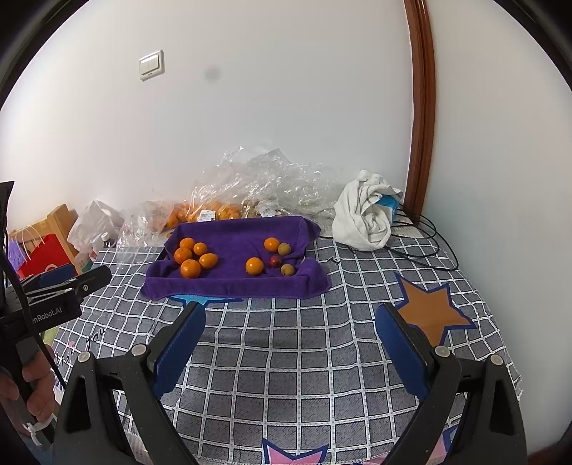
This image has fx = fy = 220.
Query: Can you tell me which is farther away, the spot at (347, 116) or the spot at (270, 395)?
Result: spot at (347, 116)
Query: Can you tell me which is farther away, the spot at (445, 211) or the spot at (105, 207)?
Result: spot at (105, 207)
Query: Can you tell me which is farther away, the spot at (392, 85) or the spot at (388, 277)?
Result: spot at (392, 85)
Query: From this vantage point, how far off is the spot at (251, 54) (centimetres)? Number only.
Result: 43.2
Query: What's the distance between the spot at (270, 395) and the spot at (445, 211) (centimetres)? Number only.
Result: 61.1
Query: If I drew a straight line from the spot at (251, 54) to the spot at (392, 85), how long would it be (centimetres)? Number only.
Result: 41.1
